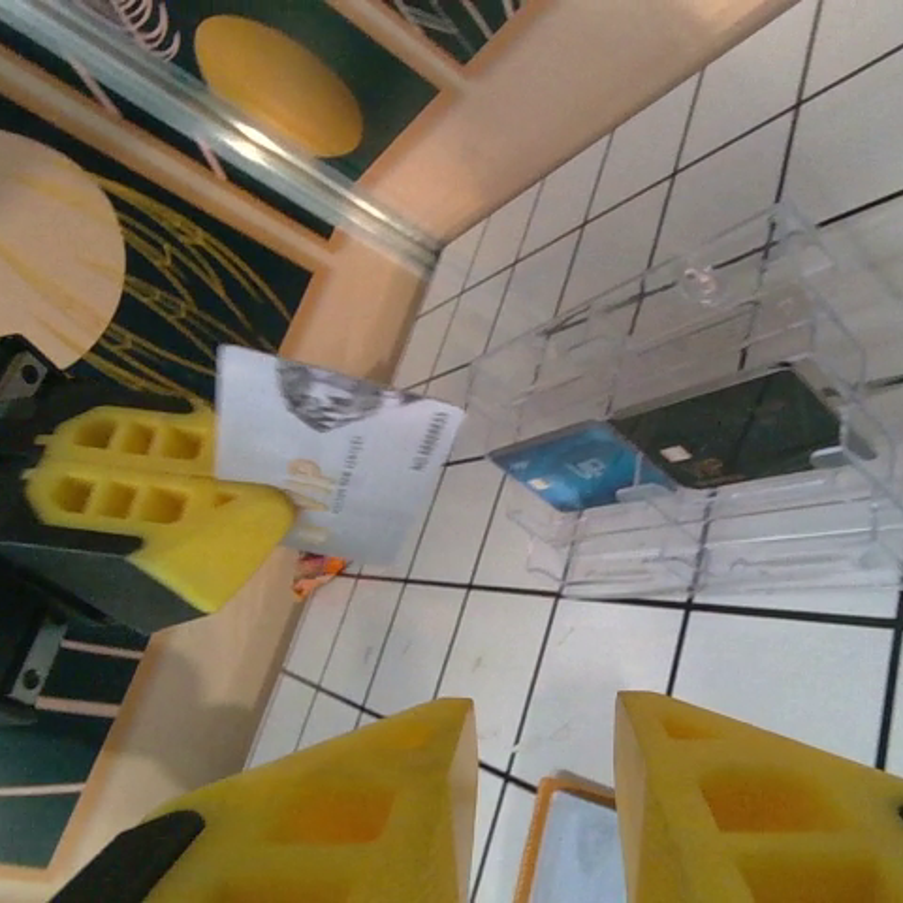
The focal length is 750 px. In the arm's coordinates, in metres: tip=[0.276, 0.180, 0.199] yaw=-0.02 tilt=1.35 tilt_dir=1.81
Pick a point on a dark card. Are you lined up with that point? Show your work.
Dark card: at (734, 429)
Where the gripper would land, going straight down: right of the picture
Error right in the picture ≈ -0.030 m
Error up in the picture ≈ 0.162 m
Picture right, in the arm's axes = (cos(yaw), sin(yaw)) = (cos(-0.02), sin(-0.02)) = (1.000, -0.020)
Picture up, in the arm's axes = (-sin(yaw), cos(yaw)) = (0.020, 1.000)
Move = error right × picture right + error up × picture up = -0.030 × (1.000, -0.020) + 0.162 × (0.020, 1.000) = (-0.027, 0.163) m
Target = tip + move = (0.276, 0.180) + (-0.027, 0.163) = (0.249, 0.343) m
Length of the move = √((-0.027)² + 0.163²) = 0.165 m
Lined up (within 0.02 m)? 0.165 ≥ 0.02, so no
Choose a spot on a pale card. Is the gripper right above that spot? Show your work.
Pale card: at (330, 461)
Where the gripper would land, going straight down: right of the picture
Error right in the picture ≈ -0.065 m
Error up in the picture ≈ 0.089 m
Picture right, in the arm's axes = (cos(yaw), sin(yaw)) = (cos(-0.02), sin(-0.02)) = (1.000, -0.020)
Picture up, in the arm's axes = (-sin(yaw), cos(yaw)) = (0.020, 1.000)
Move = error right × picture right + error up × picture up = -0.065 × (1.000, -0.020) + 0.089 × (0.020, 1.000) = (-0.063, 0.090) m
Target = tip + move = (0.276, 0.180) + (-0.063, 0.090) = (0.213, 0.270) m
Length of the move = √((-0.063)² + 0.090²) = 0.110 m
Lined up (within 0.02 m)? 0.110 ≥ 0.02, so no
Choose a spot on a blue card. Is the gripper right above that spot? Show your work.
Blue card: at (565, 467)
Where the gripper would land, going straight down: right of the picture
Error right in the picture ≈ -0.119 m
Error up in the picture ≈ 0.207 m
Picture right, in the arm's axes = (cos(yaw), sin(yaw)) = (cos(-0.02), sin(-0.02)) = (1.000, -0.020)
Picture up, in the arm's axes = (-sin(yaw), cos(yaw)) = (0.020, 1.000)
Move = error right × picture right + error up × picture up = -0.119 × (1.000, -0.020) + 0.207 × (0.020, 1.000) = (-0.115, 0.209) m
Target = tip + move = (0.276, 0.180) + (-0.115, 0.209) = (0.161, 0.389) m
Length of the move = √((-0.115)² + 0.209²) = 0.239 m
Lined up (within 0.02 m)? 0.239 ≥ 0.02, so no
